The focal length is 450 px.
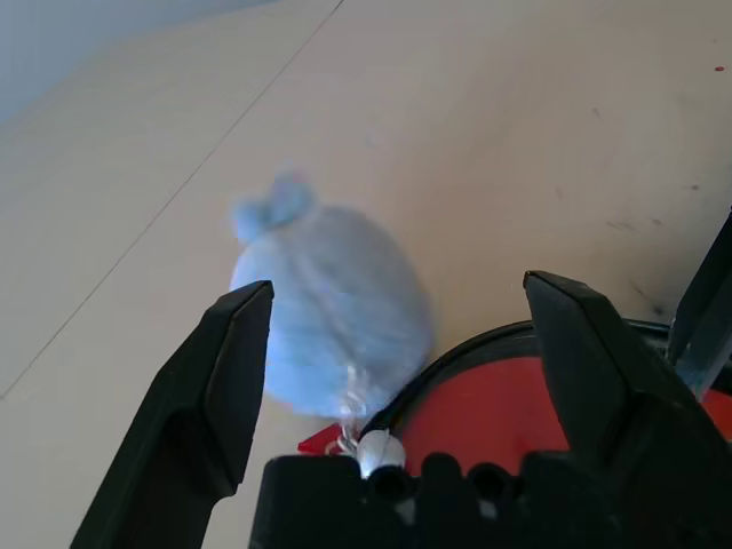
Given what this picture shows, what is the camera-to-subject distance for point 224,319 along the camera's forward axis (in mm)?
96

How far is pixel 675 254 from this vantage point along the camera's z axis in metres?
0.20

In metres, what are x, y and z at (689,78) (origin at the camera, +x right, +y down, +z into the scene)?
(0.198, -0.122, 0.276)

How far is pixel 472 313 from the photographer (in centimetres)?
22.0

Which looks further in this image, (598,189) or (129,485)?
(598,189)

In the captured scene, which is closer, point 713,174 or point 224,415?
point 224,415

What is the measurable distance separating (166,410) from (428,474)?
0.04 metres

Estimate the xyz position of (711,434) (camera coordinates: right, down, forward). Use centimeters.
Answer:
(4.9, 2.2, 6.4)

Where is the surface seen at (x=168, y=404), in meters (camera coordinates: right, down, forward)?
(-0.033, 0.021, 0.076)

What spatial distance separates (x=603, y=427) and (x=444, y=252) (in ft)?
0.57

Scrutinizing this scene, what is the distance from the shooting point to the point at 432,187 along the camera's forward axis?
0.29 m

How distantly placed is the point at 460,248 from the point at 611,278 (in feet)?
0.25

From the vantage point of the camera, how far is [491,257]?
0.780 feet

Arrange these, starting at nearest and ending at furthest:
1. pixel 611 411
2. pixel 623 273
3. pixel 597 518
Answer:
pixel 597 518
pixel 611 411
pixel 623 273

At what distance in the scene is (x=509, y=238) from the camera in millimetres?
242

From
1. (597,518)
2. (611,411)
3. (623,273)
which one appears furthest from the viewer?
(623,273)

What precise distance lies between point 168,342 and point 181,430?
219 millimetres

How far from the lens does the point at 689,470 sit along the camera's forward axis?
0.213ft

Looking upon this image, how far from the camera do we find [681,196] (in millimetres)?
223

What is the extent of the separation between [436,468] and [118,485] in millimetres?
45

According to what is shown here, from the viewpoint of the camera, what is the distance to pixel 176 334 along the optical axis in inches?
10.91

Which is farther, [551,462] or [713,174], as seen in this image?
[713,174]
